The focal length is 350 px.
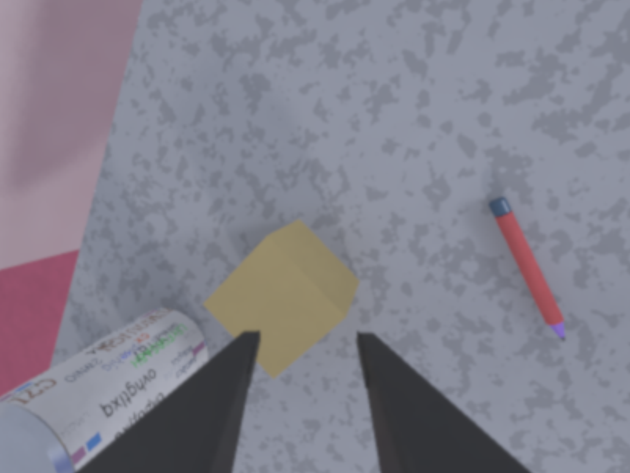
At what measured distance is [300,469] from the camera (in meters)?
0.274

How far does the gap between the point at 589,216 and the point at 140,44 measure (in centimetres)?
30.0

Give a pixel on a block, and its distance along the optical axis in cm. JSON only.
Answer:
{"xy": [285, 296], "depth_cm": 18.4}

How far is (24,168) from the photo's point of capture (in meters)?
0.559

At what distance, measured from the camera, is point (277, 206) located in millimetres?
236

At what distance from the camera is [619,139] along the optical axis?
0.183 m

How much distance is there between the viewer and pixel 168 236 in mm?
262

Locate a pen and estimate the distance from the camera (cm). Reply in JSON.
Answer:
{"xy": [527, 264], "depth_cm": 19.7}

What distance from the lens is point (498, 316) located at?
0.215m

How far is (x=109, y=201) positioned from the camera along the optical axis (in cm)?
26.9

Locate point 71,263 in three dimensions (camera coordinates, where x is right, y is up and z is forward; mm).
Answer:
(-1041, -113, 1485)

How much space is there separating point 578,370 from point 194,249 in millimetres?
261

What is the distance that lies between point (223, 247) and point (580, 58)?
0.237 metres

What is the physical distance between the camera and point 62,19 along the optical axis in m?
0.505

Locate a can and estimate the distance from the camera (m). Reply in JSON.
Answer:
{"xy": [79, 407], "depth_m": 0.173}

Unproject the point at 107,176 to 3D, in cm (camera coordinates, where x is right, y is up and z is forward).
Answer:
(-15.9, 4.6, 26.5)

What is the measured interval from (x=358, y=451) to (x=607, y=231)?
0.705ft
